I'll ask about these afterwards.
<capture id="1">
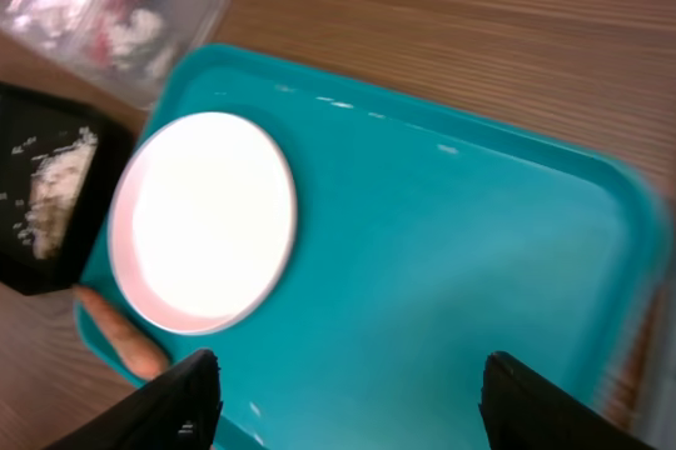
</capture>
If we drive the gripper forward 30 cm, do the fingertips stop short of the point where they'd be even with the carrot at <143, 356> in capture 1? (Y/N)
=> N.
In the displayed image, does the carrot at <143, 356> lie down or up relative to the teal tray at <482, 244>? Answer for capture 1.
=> Down.
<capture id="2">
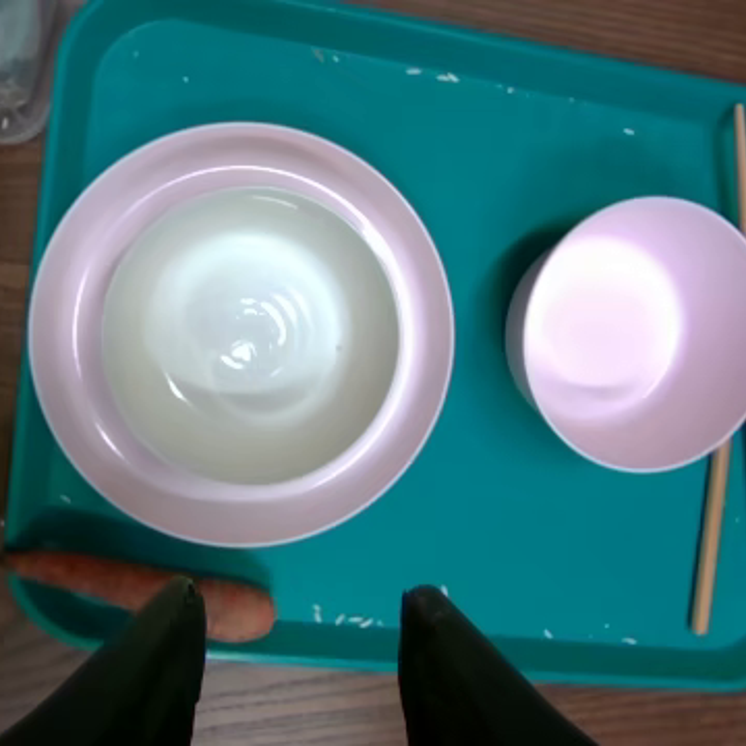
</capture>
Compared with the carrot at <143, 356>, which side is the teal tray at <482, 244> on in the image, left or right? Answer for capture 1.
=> Right.
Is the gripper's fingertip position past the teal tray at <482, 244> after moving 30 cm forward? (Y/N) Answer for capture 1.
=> Y.
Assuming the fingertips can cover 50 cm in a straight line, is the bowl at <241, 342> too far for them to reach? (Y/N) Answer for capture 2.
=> N.
